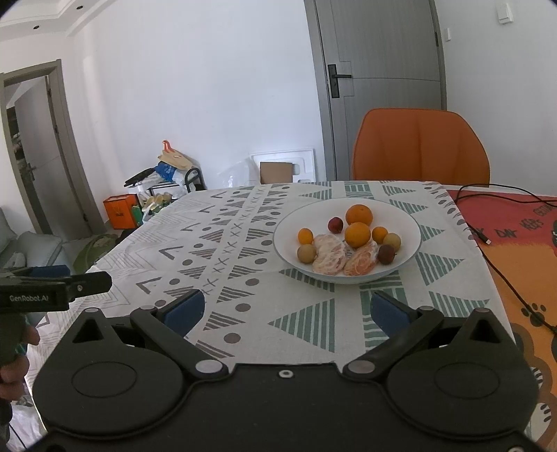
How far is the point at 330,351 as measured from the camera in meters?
0.234

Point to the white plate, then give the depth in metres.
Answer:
[407,223], 0.354 metres

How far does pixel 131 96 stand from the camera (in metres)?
1.803

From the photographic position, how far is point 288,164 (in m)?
1.826

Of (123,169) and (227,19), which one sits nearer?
(227,19)

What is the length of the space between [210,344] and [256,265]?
0.147m

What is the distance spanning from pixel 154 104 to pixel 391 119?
1.951 meters

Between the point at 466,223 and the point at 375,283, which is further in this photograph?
the point at 466,223

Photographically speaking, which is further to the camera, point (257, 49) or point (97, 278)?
point (257, 49)

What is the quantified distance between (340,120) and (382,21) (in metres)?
0.794

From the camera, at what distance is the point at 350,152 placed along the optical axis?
5.640ft

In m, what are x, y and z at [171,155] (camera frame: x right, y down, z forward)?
(-0.934, -0.605, 1.903)

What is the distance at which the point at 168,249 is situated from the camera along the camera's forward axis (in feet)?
1.455

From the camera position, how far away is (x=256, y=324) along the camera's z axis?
278mm

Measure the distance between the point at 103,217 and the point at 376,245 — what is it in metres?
2.967

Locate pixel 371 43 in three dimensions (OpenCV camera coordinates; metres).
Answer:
(0.553, -1.212, 1.304)

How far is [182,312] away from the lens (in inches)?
4.07

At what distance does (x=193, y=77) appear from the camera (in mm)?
1653
